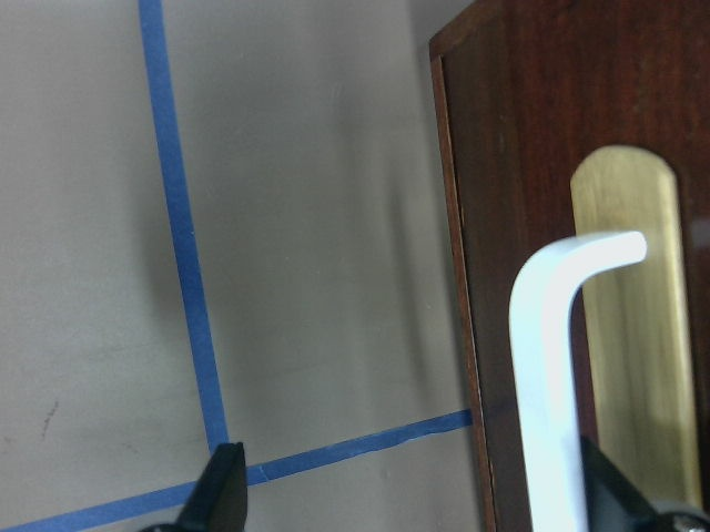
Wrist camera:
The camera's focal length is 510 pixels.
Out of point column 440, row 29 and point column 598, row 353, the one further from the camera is point column 440, row 29.
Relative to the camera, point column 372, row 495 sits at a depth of 0.284 m.
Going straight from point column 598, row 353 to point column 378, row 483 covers 0.166 m.
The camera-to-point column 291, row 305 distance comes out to 0.264 m.
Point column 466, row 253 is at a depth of 0.276 m.
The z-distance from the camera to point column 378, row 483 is 0.285 m.
